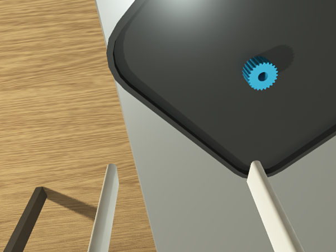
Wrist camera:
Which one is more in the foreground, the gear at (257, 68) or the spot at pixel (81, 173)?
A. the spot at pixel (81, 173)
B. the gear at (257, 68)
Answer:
B
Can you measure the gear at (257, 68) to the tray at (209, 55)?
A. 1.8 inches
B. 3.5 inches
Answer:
A
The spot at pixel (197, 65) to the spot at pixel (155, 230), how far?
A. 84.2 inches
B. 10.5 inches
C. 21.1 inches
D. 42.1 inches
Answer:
B
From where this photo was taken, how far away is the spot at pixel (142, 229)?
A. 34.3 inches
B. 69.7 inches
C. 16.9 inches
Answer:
B
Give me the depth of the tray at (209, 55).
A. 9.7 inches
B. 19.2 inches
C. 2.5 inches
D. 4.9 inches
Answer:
A
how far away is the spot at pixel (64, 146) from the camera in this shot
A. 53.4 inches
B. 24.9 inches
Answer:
A
